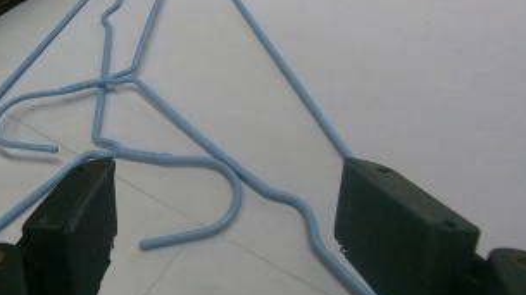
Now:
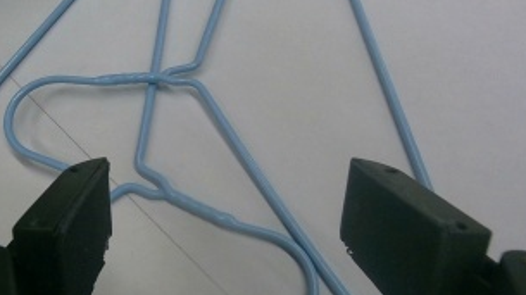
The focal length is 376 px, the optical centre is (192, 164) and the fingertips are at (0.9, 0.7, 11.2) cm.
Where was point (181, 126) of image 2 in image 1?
[127, 110]
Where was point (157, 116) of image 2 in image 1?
[108, 108]
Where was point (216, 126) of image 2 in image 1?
[153, 104]
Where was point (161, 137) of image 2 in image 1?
[111, 119]
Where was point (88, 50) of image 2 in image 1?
[52, 78]
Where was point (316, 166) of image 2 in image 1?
[230, 113]
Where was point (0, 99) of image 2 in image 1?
out of view
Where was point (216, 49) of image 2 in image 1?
[148, 58]
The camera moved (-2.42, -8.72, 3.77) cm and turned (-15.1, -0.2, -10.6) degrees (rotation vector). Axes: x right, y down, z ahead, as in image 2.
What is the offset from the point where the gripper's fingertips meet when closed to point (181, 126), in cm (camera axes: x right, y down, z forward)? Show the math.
Same point in image 1: (127, 110)
Lens distortion: small
Without the rotation = (127, 110) rotated by (15.1, 0.2, 10.6) degrees = (145, -9)
Shift in y = -9 − 126 = -135 px
Pixels from centre = -9 − 164 = -173 px
Depth = (focal length × move down − pixels from centre × move ahead) / shift = (376 × (-8.72) − (-173) × 3.77) / (-135) = (-3278.72 − (-652.21)) / (-135) = -2626.51 / (-135) = 19.5 cm
Right of the camera = (x − centre x) × depth / focal length = (181 − 192) × 19.5 / 376 = -0.6 cm
Down from the camera = (y − centre y) × depth / focal length = (126 − 164) × 19.5 / 376 = -2.0 cm
From the fingertips = (right, down, depth) − fingertips = (-0.6, -2.0, 19.5) − (0.9, 0.7, 11.2) = (-1.5, -2.7, 8.3) cm
Would closing now pinch that exact spot? no
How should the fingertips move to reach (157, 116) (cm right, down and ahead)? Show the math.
Same point in image 1: (108, 108)
Lens distortion: small
Without the rotation = (108, 108) rotated by (15.1, 0.2, 10.6) degrees = (125, -16)
Shift in y = -16 − 116 = -132 px
Pixels from centre = -16 − 164 = -180 px
Depth = (focal length × move down − pixels from centre × move ahead) / shift = (376 × (-8.72) − (-180) × 3.77) / (-132) = (-3278.72 − (-678.6)) / (-132) = -2600.12 / (-132) = 19.7 cm
Right of the camera = (x − centre x) × depth / focal length = (157 − 192) × 19.7 / 376 = -1.8 cm
Down from the camera = (y − centre y) × depth / focal length = (116 − 164) × 19.7 / 376 = -2.5 cm
From the fingertips = (right, down, depth) − fingertips = (-1.8, -2.5, 19.7) − (0.9, 0.7, 11.2) = (-2.7, -3.2, 8.5) cm
Would closing now pinch that exact spot? no
